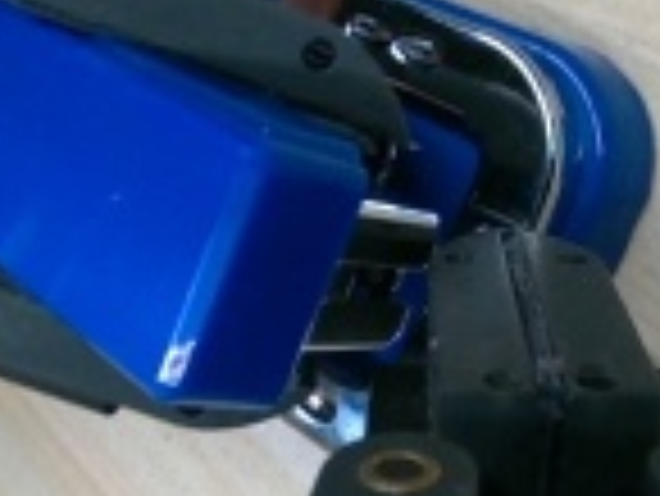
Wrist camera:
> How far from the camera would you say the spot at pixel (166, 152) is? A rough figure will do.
8 cm
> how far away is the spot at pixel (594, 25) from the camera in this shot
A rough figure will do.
12 cm
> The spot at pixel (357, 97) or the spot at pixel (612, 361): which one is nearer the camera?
The spot at pixel (612, 361)
